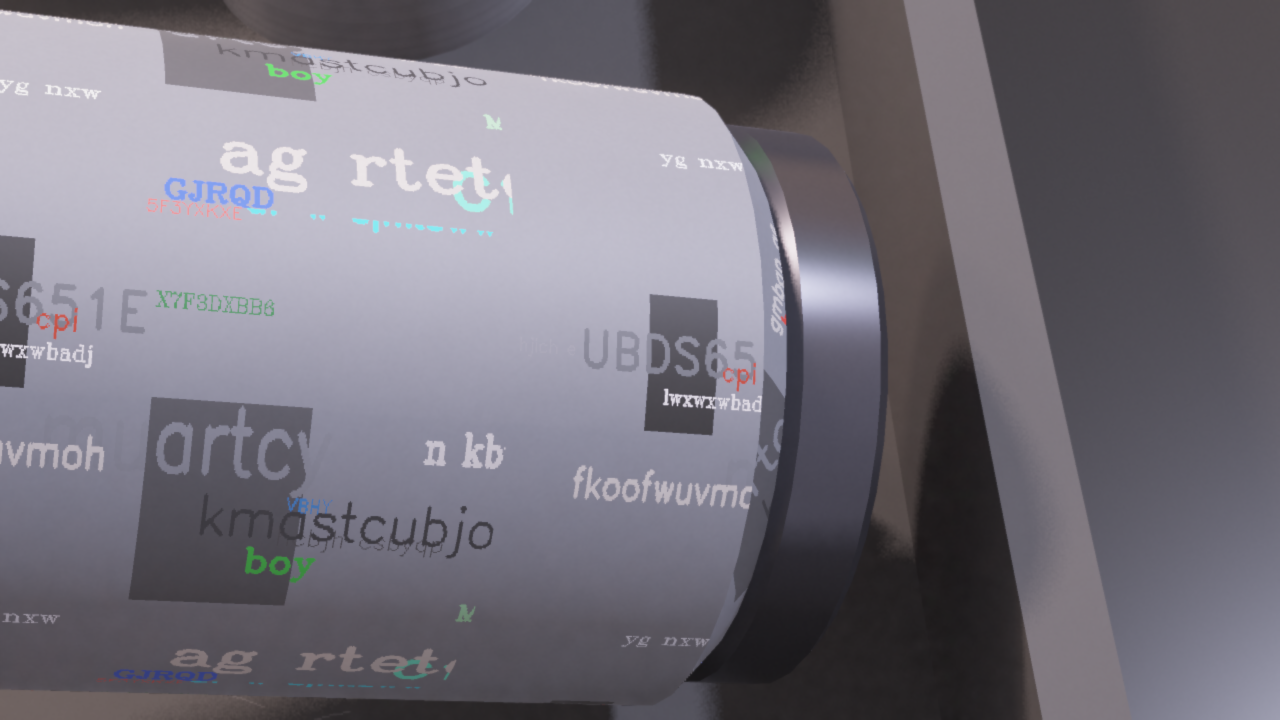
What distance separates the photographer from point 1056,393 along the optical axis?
0.302 m

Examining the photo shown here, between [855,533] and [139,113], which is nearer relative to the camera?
[139,113]

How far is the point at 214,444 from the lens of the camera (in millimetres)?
241

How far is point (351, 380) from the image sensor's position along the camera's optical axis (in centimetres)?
24.5

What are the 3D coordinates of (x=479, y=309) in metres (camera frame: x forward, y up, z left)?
(0.251, 0.006, 0.020)

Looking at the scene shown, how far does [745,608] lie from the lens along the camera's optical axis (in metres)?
0.277

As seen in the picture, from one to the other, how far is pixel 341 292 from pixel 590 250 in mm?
32

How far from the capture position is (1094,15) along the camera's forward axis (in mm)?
448

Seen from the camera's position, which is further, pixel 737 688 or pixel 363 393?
pixel 737 688

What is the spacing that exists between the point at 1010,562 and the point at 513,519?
7.6cm

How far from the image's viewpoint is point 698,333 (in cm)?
25.9

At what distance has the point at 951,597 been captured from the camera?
0.334 meters

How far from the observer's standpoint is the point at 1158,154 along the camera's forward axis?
1.395ft

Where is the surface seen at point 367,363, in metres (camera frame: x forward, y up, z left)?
(0.245, 0.000, 0.033)

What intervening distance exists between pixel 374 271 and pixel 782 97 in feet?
0.650

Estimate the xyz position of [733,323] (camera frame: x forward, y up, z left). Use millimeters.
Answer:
(261, 5, -12)

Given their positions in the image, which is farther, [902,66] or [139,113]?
[902,66]

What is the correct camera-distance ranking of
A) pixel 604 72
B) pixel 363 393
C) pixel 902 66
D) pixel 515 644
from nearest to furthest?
pixel 363 393 → pixel 515 644 → pixel 902 66 → pixel 604 72

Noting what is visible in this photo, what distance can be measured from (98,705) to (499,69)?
0.160 m

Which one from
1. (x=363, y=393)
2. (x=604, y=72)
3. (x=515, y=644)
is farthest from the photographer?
(x=604, y=72)

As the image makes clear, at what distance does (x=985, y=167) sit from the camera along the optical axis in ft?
1.070

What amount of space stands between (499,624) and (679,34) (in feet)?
0.682

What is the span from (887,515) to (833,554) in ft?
0.335
